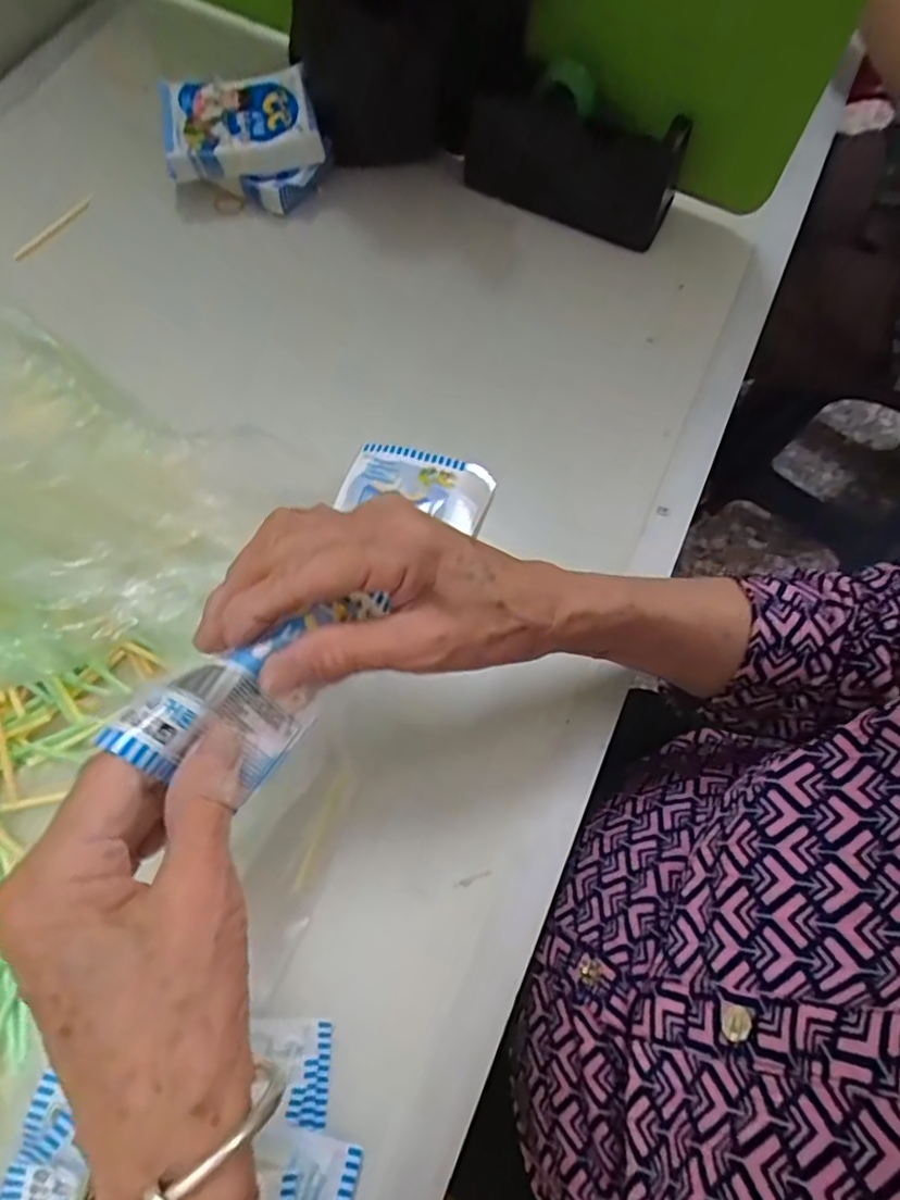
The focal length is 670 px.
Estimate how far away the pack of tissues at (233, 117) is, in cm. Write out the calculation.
Opposite edges: (164, 138), (315, 118)
True size ≈ 10.8 cm
Size in pixels = √((315 - 164)² + (138 - 118)²) = 152 px
Depth = focal length · true size / size in pixels = 670 · 10.8 / 152 = 47.6 cm
